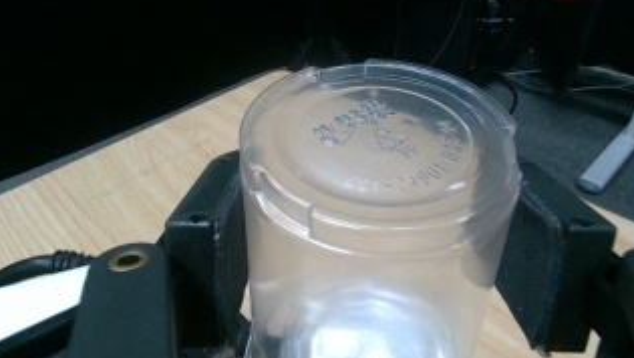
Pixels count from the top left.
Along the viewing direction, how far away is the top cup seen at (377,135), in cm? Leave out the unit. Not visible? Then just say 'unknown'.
8.5
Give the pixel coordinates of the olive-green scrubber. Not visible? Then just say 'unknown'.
unknown
